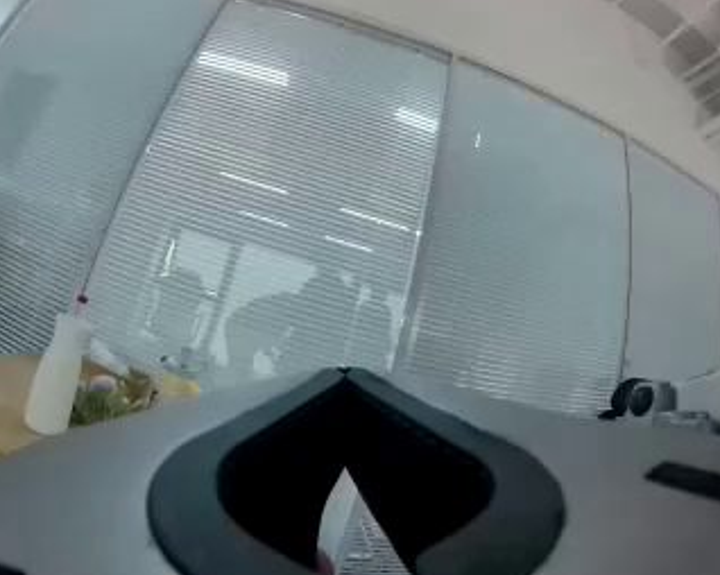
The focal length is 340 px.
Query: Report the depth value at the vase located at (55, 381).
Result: Approximately 54 cm.
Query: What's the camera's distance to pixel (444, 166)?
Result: Approximately 123 cm.
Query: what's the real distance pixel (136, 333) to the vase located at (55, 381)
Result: Approximately 47 cm.
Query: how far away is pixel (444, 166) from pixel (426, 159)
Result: Approximately 7 cm.
